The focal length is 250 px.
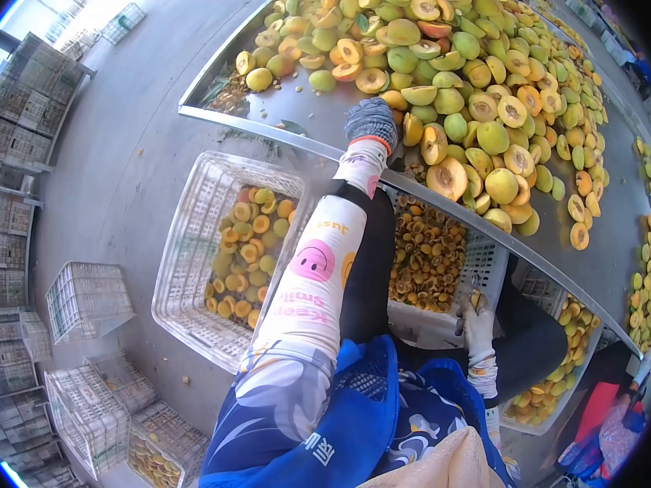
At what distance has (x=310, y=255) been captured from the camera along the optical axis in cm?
24.9

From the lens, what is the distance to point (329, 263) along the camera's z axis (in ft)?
0.83

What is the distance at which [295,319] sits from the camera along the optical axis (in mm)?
211

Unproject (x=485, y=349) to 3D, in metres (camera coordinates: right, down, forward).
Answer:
(0.277, 0.180, 0.336)

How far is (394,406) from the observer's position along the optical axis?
8.45 inches

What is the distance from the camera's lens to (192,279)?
30.19 inches

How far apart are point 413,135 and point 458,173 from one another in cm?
9.9

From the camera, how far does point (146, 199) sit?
970 mm

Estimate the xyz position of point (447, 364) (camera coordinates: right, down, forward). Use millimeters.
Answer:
(211, 204, 353)

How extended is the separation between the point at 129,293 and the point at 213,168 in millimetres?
835

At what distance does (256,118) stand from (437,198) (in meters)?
0.39

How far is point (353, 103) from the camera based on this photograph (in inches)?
18.06

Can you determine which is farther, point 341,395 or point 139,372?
point 139,372

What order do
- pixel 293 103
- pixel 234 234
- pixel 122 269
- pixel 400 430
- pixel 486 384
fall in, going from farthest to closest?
pixel 122 269
pixel 234 234
pixel 293 103
pixel 486 384
pixel 400 430

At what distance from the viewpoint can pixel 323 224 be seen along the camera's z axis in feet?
0.88

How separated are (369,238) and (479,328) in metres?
0.25

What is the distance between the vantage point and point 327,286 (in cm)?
24.3

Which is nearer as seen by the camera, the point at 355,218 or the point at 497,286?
the point at 355,218

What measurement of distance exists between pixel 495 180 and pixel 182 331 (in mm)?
826

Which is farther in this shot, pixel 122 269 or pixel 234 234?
pixel 122 269

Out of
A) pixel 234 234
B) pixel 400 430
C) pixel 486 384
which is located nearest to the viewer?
pixel 400 430

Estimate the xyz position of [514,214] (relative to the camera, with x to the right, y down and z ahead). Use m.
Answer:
(0.329, -0.050, 0.338)

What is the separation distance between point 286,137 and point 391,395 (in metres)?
0.41
